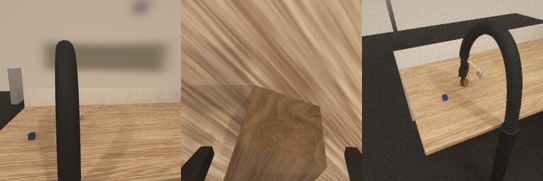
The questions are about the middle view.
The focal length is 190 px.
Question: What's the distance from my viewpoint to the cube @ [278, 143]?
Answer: 10.2 centimetres

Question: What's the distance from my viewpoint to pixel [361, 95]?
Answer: 12.7 centimetres

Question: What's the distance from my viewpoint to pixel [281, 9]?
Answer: 10.2 centimetres

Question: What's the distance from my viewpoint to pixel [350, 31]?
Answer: 10.3 centimetres

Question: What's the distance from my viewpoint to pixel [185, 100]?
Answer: 14.9 centimetres

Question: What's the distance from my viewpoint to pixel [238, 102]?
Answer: 14.5 centimetres

